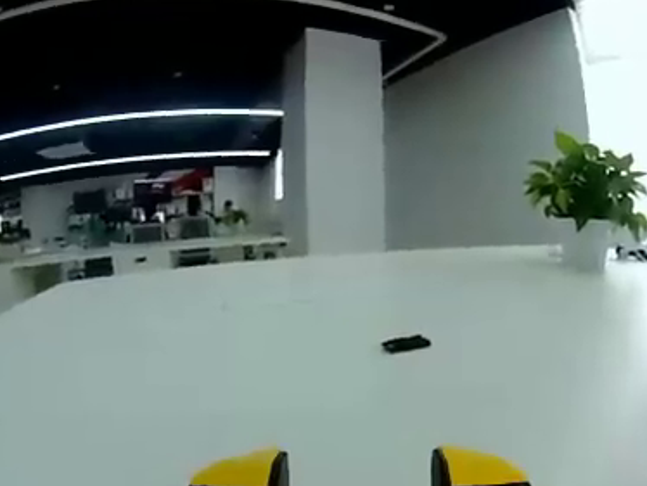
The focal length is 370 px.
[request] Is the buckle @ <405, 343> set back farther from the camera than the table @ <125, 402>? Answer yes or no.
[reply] yes
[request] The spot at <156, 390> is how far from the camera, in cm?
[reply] around 20.8 centimetres
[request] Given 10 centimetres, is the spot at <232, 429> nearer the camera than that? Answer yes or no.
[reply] no
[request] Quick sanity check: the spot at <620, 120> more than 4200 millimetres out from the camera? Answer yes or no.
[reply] no
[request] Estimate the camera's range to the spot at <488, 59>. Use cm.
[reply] around 274.5 centimetres
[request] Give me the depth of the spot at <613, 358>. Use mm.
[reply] around 224 millimetres
